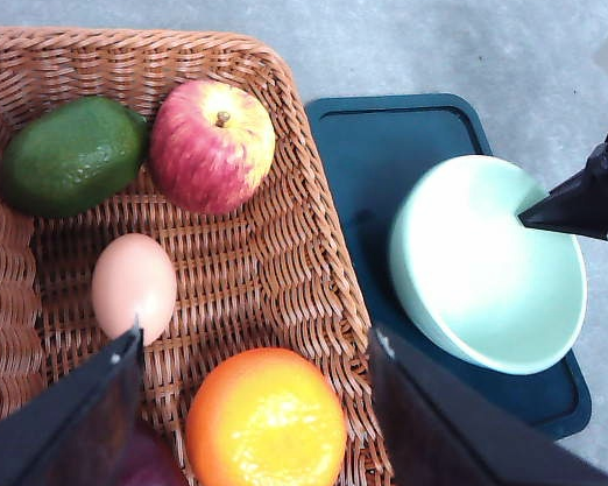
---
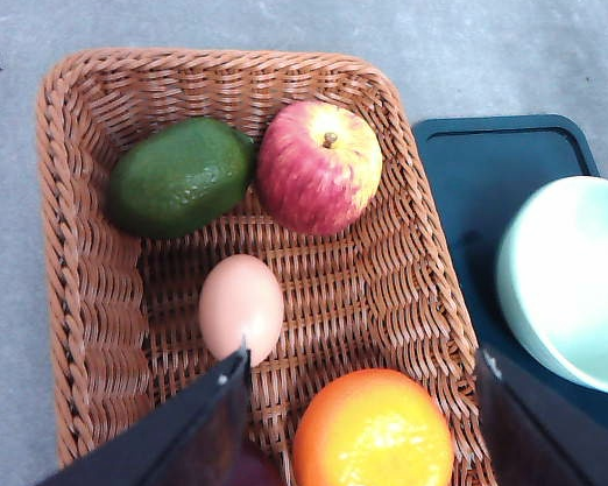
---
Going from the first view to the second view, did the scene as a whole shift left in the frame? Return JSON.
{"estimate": "no"}
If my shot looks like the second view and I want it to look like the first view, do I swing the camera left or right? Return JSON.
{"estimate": "right"}
